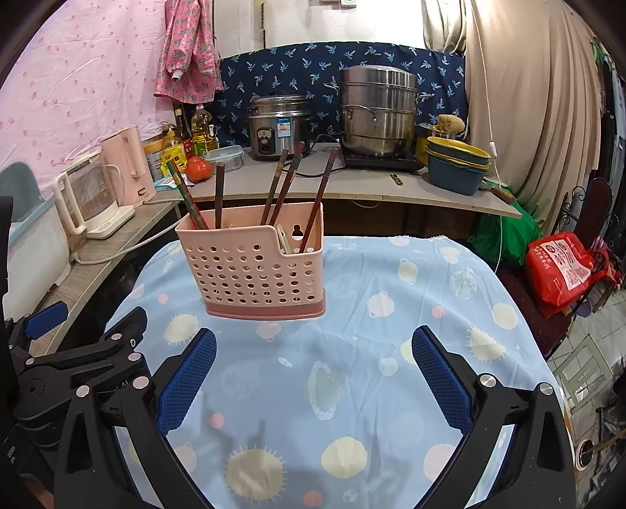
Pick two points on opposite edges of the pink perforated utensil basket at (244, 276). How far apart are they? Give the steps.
Actual span ≈ 16.0 cm
Edge pixels: (248, 206), (251, 319)
Span in the image = sqrt((251 - 248)^2 + (319 - 206)^2) = 113 px
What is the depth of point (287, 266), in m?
0.29
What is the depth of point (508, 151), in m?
0.76
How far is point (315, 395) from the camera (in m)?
0.25
